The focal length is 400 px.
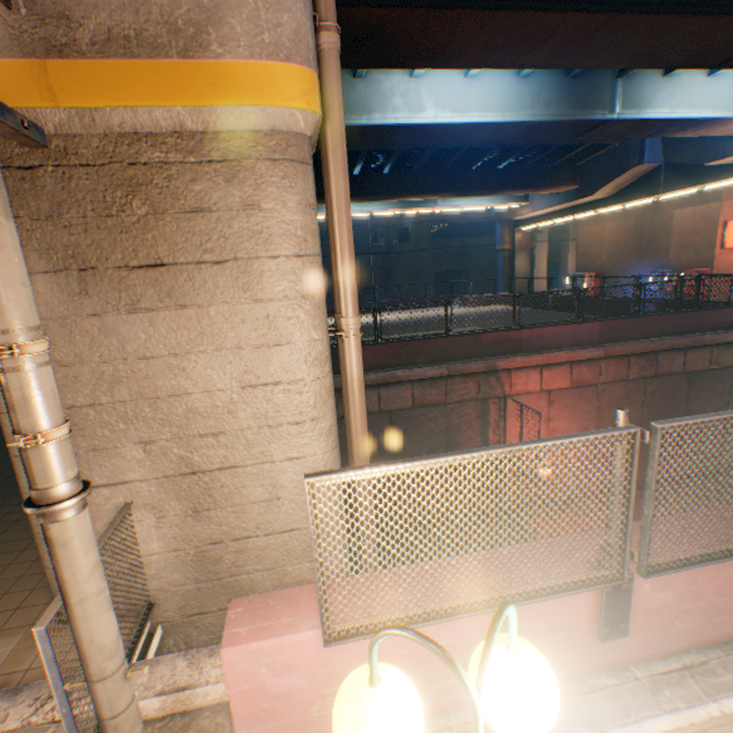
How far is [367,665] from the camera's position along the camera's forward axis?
4.23ft

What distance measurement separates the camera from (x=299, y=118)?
347 cm

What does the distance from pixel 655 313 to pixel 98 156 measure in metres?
18.3

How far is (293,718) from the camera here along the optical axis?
2.85 metres

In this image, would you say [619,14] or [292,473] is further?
[619,14]

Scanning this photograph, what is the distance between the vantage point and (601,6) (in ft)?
25.5

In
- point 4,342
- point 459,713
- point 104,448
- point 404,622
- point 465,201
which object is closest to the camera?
point 4,342

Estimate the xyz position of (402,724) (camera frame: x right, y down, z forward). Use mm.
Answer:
(104, 1036, 1149)

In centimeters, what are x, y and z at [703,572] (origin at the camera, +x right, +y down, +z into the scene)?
(275, 169, 332)

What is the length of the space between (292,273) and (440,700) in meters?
3.71

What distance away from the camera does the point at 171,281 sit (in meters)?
3.50

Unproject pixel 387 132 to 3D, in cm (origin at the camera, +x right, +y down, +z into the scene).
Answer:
(68, -759, 1320)

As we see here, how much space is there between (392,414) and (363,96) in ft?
32.8

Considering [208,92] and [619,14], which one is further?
[619,14]

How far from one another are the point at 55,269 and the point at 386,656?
4017mm

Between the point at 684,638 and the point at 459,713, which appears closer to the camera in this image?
the point at 459,713

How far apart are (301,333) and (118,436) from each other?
1.93 meters

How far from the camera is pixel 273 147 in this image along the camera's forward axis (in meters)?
3.46

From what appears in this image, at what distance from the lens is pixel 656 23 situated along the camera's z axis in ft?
27.1

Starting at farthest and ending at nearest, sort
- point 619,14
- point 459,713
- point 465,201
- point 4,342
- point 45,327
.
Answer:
point 465,201 > point 619,14 > point 45,327 > point 459,713 > point 4,342

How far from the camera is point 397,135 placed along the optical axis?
13.5 meters

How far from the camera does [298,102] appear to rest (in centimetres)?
342

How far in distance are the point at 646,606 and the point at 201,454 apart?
13.3 ft
